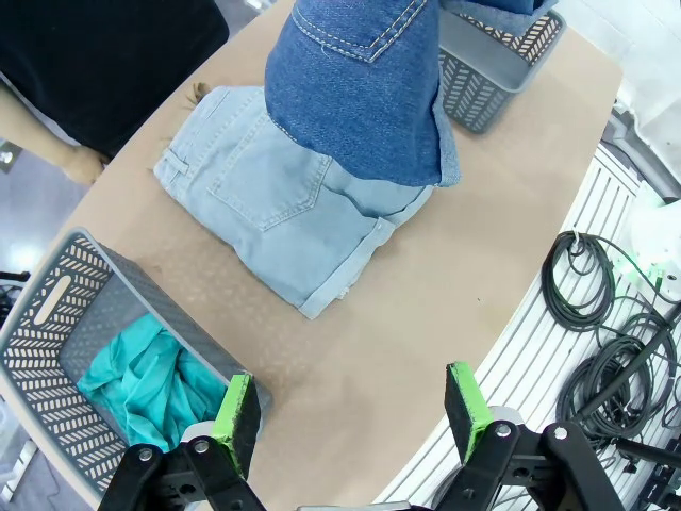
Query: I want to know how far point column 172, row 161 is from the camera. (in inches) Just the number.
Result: 18.2
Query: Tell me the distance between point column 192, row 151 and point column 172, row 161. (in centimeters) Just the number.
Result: 3.3
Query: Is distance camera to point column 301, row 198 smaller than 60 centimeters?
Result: Yes.
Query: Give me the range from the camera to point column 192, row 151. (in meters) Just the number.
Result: 0.455
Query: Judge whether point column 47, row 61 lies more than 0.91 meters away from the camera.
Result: No.
